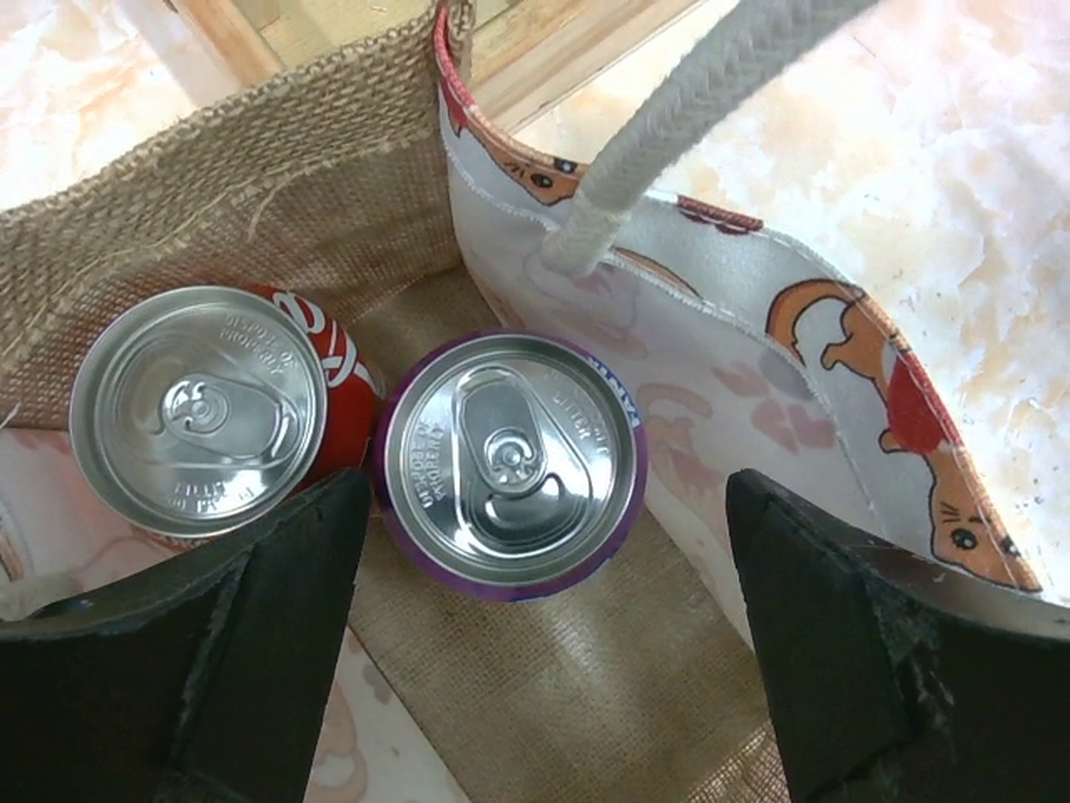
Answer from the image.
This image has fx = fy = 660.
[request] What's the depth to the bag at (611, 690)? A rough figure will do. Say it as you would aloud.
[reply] twenty-four centimetres
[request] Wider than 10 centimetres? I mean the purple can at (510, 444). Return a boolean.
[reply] false
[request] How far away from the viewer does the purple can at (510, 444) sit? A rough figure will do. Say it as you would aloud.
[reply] fourteen centimetres
